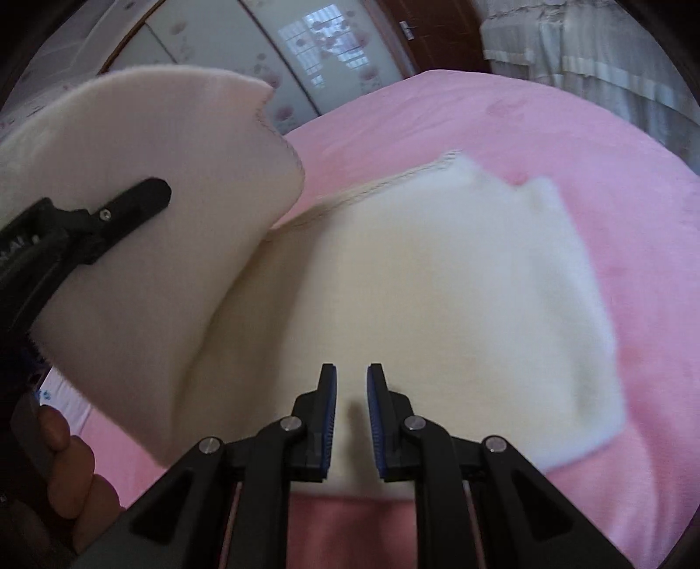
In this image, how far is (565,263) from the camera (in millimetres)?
125

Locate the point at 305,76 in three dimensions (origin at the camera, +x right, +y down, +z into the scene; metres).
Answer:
(-0.326, -1.630, 1.407)

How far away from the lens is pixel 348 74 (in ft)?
4.611

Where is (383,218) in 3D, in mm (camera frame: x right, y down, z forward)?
(32, -80, 250)

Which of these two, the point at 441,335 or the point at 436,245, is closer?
the point at 441,335

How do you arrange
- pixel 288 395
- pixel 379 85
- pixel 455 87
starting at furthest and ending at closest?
pixel 379 85 > pixel 455 87 > pixel 288 395

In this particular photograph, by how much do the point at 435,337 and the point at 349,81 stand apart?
2.073m

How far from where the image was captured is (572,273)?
4.73 inches

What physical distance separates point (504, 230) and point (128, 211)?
0.753 feet

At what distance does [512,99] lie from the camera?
33.3 cm

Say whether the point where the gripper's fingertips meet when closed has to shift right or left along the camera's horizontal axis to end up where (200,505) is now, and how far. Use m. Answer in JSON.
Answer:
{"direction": "left", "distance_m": 0.036}

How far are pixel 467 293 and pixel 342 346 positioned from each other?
0.090 metres

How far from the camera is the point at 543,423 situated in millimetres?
94

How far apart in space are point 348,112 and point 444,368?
108.2cm

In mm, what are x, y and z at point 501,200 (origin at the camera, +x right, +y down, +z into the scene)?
(126, -84, 186)

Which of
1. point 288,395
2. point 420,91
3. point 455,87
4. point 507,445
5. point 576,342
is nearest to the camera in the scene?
point 507,445

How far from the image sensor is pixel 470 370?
0.128 m

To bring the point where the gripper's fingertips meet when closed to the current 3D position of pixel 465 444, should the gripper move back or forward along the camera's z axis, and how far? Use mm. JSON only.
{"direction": "back", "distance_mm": 62}

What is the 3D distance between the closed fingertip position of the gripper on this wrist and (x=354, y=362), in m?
0.040

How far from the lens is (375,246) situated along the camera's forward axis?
229 millimetres

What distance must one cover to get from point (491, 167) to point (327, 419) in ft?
0.955

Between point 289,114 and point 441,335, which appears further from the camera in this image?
point 289,114

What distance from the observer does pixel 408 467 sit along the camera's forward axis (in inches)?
2.46

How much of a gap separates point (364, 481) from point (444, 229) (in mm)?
187

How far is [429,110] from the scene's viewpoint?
457mm

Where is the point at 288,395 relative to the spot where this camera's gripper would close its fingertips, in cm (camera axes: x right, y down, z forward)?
(-4.4, 3.0, 4.9)

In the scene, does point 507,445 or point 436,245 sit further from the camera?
point 436,245
